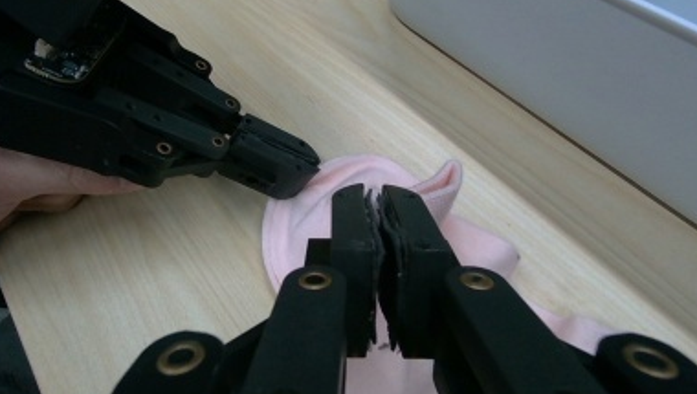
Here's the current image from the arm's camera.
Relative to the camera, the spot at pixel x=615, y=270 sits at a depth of 17.1cm.
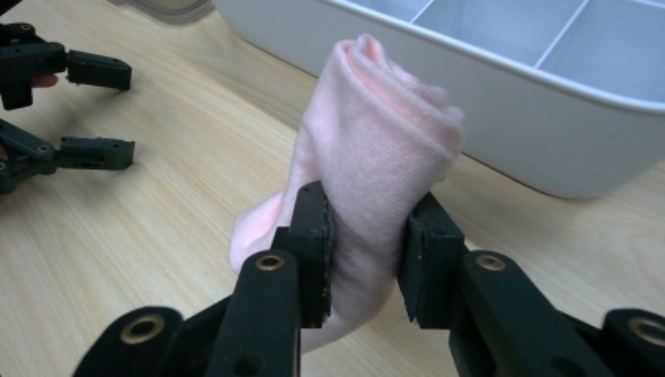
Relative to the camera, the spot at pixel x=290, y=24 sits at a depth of 19.7cm.
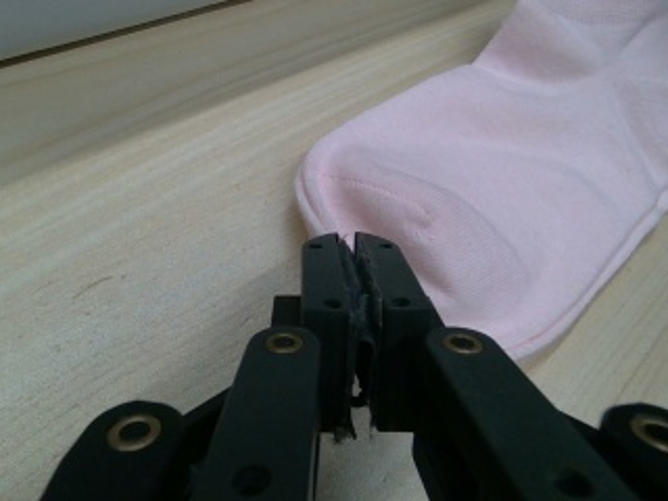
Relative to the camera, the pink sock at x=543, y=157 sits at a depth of 15.5cm.
